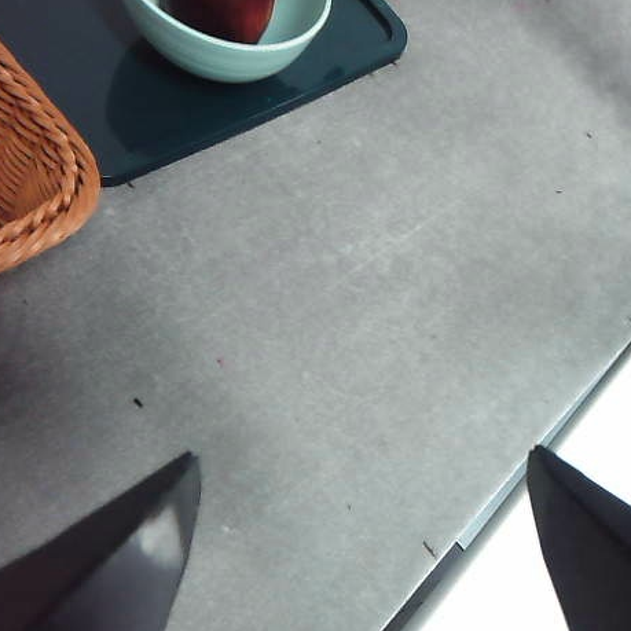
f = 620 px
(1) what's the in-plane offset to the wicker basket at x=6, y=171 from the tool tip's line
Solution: Roughly 16.6cm to the left and 3.3cm up.
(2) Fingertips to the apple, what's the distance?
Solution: approx 30.6cm
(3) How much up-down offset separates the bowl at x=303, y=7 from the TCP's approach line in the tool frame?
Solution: Go 11.4cm up.
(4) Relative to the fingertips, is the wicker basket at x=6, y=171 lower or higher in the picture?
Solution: In the picture, the wicker basket at x=6, y=171 appears higher than the fingertips.
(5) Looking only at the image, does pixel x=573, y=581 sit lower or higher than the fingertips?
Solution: Pixel x=573, y=581 is lower in the image.
